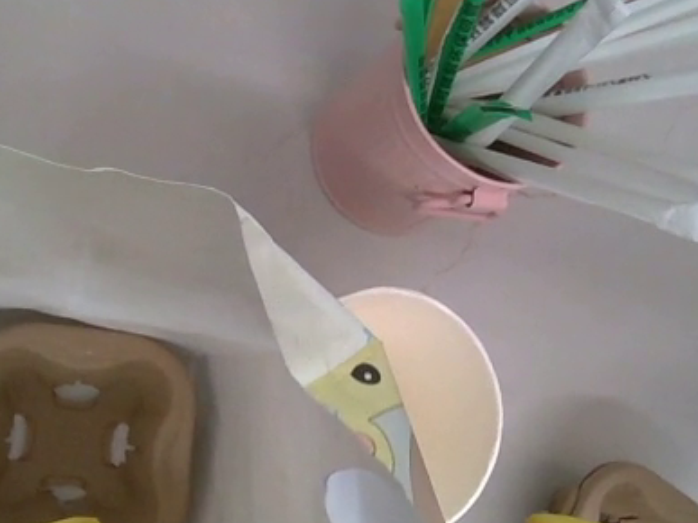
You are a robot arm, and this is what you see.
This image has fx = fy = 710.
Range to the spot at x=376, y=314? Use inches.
Looking through the camera, the spot at x=376, y=314 is about 9.9 inches away.

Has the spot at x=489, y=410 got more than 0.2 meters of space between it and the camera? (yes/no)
yes

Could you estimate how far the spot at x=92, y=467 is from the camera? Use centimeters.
The distance between the lens and the spot at x=92, y=467 is 30.9 centimeters.

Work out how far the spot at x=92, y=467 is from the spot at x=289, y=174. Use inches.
The vector from the spot at x=92, y=467 to the spot at x=289, y=174 has a length of 7.2 inches.

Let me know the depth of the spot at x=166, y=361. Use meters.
The spot at x=166, y=361 lies at roughly 0.296 meters from the camera.

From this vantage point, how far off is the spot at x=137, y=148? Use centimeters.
The spot at x=137, y=148 has a depth from the camera of 36.3 centimeters.

